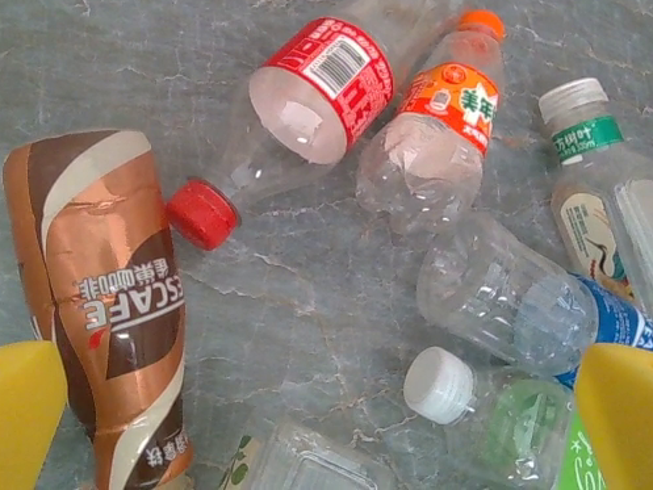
Say whether the brown coffee bottle at pixel (103, 280) appears up or down from the red-labelled bottle at pixel (319, 82) in the image.
A) down
B) up
A
is the robot's hand on the left or right of the brown coffee bottle at pixel (103, 280) in this shot?
A) right
B) left
A
If the red-labelled bottle at pixel (319, 82) stays put, which way does the brown coffee bottle at pixel (103, 280) go to reach it, right or left?
A) left
B) right
B
